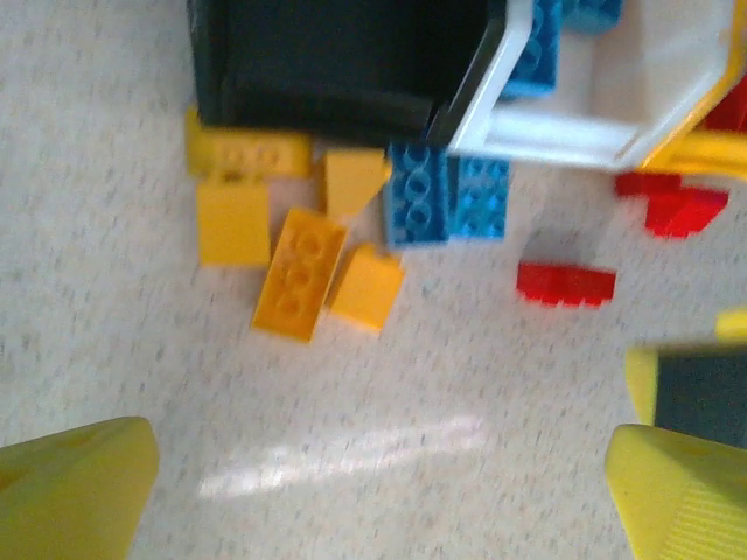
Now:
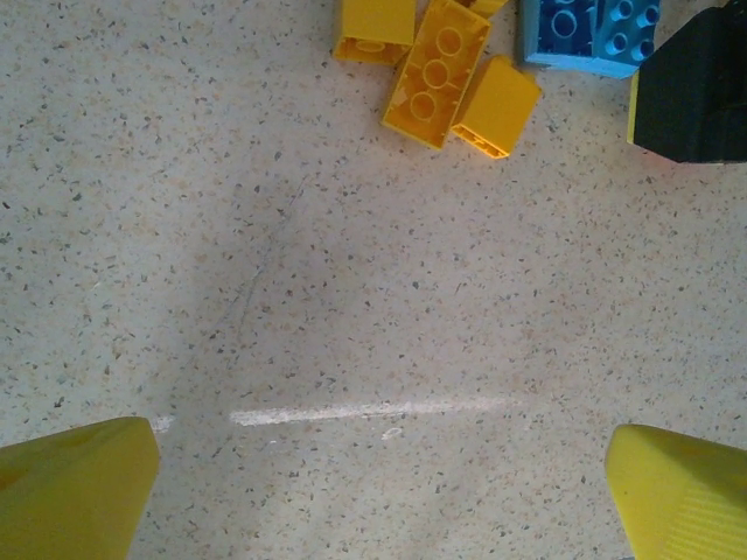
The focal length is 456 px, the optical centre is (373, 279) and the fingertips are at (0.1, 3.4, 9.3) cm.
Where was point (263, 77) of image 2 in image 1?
[137, 290]
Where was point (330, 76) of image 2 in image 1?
[203, 279]
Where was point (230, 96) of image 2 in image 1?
[105, 311]
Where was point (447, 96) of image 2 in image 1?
[313, 291]
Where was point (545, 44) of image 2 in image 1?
[403, 235]
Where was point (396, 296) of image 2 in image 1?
[287, 462]
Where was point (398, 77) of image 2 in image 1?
[264, 282]
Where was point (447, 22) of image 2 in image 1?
[307, 228]
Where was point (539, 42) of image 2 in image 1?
[396, 235]
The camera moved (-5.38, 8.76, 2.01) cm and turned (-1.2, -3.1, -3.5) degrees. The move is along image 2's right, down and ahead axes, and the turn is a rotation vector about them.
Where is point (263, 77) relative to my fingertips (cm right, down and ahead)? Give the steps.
In image 1: (137, 290)
Lens distortion: small
Corrected for the turn = (137, 290) rotated by (1.2, 3.1, 3.5) degrees = (168, 267)
Shift in y = 267 - 77 = 190 px
Pixels from centre = 267 - 279 = -12 px
Depth = (focal length × move down - pixels from centre × move ahead) / shift = (456 × 8.76 - (-12) × 2.01) / 190 = (3994.56 - (-24.12)) / 190 = 4018.68 / 190 = 21.2 cm
Right of the camera = (x - centre x) × depth / focal length = (263 - 373) × 21.2 / 456 = -5.1 cm
Down from the camera = (y - centre y) × depth / focal length = (77 - 279) × 21.2 / 456 = -9.4 cm
From the fingertips = (right, down, depth) - fingertips = (-5.1, -9.4, 21.2) - (0.1, 3.4, 9.3) = (-5.2, -12.8, 11.9) cm
Is that point where the fingertips would close? no
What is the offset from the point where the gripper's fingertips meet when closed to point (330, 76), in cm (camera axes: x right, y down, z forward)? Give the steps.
In image 1: (203, 279)
Lens distortion: small
Corrected for the turn = (203, 279) rotated by (1.2, 3.1, 3.5) degrees = (231, 260)
Shift in y = 260 - 76 = 184 px
Pixels from centre = 260 - 279 = -19 px
Depth = (focal length × move down - pixels from centre × move ahead) / shift = (456 × 8.76 - (-19) × 2.01) / 184 = (3994.56 - (-38.19)) / 184 = 4032.75 / 184 = 21.9 cm
Right of the camera = (x - centre x) × depth / focal length = (330 - 373) × 21.9 / 456 = -2.1 cm
Down from the camera = (y - centre y) × depth / focal length = (76 - 279) × 21.9 / 456 = -9.7 cm
From the fingertips = (right, down, depth) - fingertips = (-2.1, -9.7, 21.9) - (0.1, 3.4, 9.3) = (-2.2, -13.1, 12.6) cm
Is that point where the fingertips would close? no
